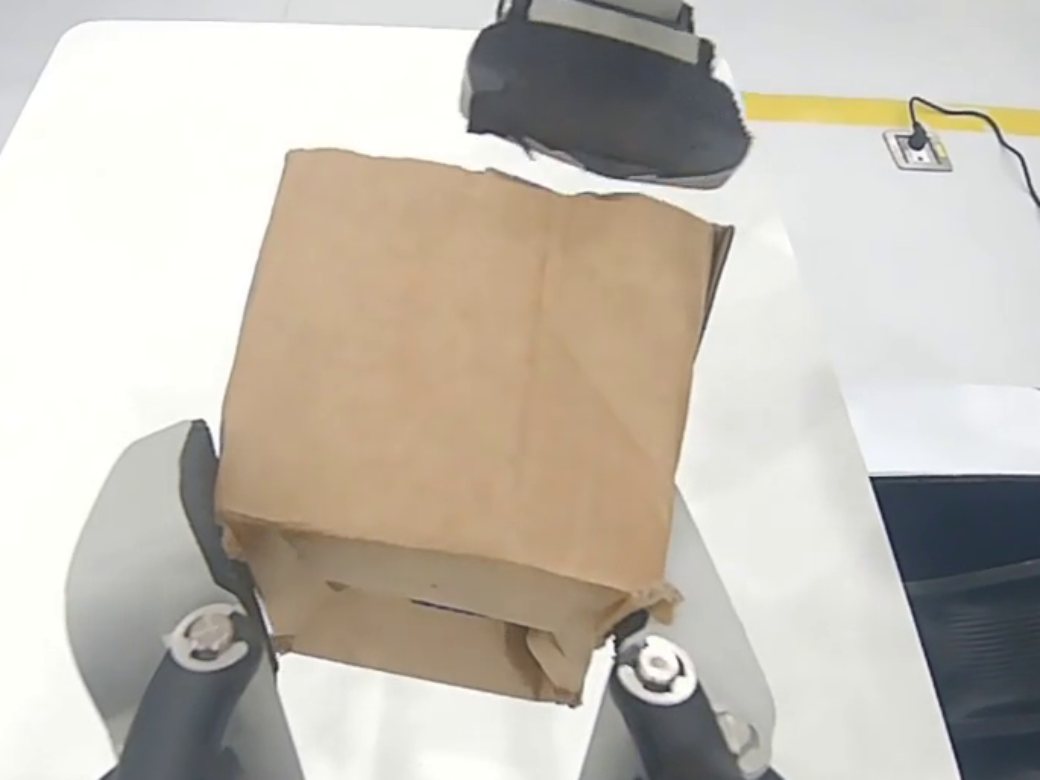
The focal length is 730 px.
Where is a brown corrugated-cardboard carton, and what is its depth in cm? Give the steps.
Location: (466, 395)
Endpoints: (228, 381), (676, 465)
Size in the image = sqrt((676 - 228)^2 + (465 - 381)^2) = 456 px
Physical size: about 7.0 cm
Depth = focal length * physical size / size in the image = 730 * 7.0 / 456 = 11.2 cm
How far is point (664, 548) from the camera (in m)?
0.10
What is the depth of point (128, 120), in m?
0.57
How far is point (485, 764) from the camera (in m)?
0.34
